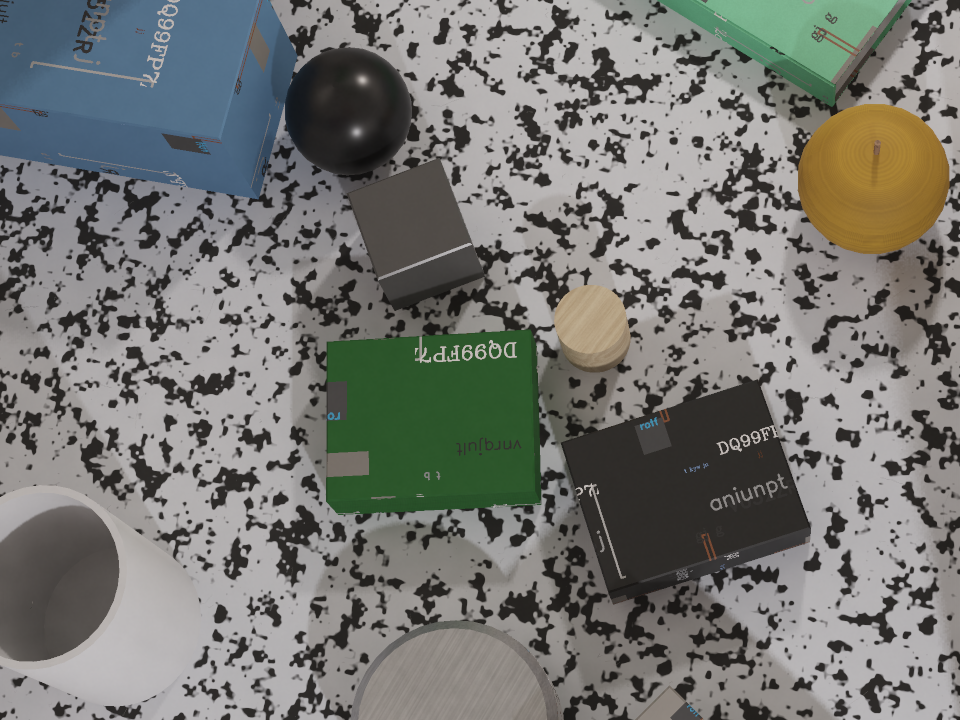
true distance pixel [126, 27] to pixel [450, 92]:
150 mm
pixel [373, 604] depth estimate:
872 mm
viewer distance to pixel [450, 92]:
937 mm
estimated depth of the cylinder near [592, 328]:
865 mm
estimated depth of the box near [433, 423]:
864 mm
